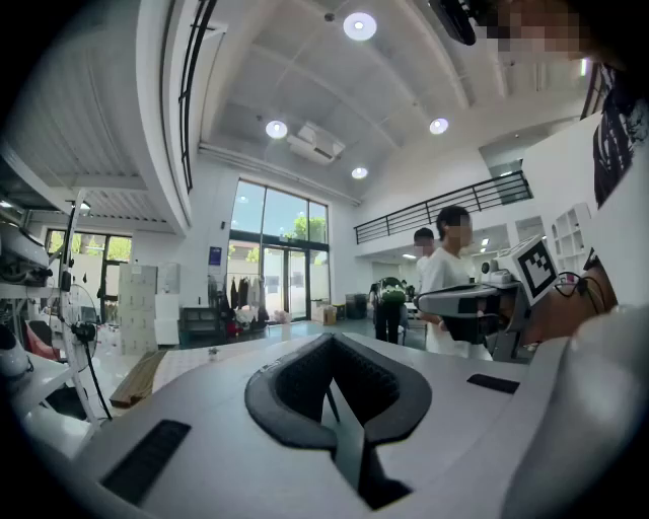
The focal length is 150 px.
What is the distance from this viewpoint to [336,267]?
5.938 m

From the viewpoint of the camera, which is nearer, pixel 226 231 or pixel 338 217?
pixel 226 231

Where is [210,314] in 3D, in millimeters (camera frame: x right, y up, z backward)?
(-2772, -1320, -2979)

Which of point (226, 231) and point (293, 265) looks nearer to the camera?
point (226, 231)

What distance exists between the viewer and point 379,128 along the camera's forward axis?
3.911 m

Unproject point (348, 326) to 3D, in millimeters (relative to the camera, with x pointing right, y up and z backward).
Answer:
(597, -2029, -4321)

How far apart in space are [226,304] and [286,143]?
5.080 m

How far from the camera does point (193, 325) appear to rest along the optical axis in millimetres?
2691

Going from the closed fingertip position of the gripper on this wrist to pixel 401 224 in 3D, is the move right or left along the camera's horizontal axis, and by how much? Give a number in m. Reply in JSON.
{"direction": "right", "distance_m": 2.578}

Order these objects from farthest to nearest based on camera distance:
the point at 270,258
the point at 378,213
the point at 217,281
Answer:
1. the point at 378,213
2. the point at 270,258
3. the point at 217,281

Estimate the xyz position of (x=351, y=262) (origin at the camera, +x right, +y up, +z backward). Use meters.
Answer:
(0.981, -0.135, -6.445)

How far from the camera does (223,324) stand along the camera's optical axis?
9.999 feet

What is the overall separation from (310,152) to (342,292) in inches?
202.60

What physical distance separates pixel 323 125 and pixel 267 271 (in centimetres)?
488.1

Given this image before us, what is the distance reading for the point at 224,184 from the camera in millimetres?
3750

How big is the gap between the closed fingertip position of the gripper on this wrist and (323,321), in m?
4.881

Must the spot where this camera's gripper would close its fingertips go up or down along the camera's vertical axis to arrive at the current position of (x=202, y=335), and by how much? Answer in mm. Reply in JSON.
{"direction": "down", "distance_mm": 1718}

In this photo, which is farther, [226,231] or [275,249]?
[275,249]

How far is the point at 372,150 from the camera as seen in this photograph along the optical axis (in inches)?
192.35

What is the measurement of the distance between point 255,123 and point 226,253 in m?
3.917

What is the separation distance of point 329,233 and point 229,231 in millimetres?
3613

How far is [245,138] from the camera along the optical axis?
3820mm

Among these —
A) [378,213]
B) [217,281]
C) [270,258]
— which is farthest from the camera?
[378,213]

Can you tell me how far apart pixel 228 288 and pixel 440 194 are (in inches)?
265.40

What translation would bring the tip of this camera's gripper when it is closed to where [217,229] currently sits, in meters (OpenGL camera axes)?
(-2.970, 0.839, -3.447)

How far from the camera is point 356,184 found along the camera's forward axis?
6.614 m

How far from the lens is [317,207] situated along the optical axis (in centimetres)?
609.4
